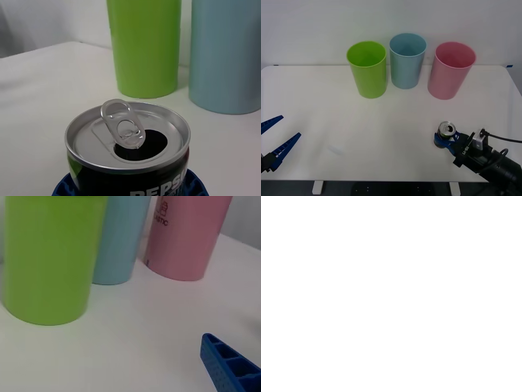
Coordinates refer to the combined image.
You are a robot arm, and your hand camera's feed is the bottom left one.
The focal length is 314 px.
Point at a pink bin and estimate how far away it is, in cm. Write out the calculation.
Position in the image: (187, 224)
Edge pixels: (153, 218), (219, 233)
Size in the image = √((219 - 153)² + (233 - 218)²) = 68 px
Real size ≈ 13.7 cm
Distance from the camera = focal length · real size / size in the image = 314 · 13.7 / 68 = 63.3 cm
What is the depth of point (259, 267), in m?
0.793
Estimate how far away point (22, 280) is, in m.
0.448
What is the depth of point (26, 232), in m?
0.411
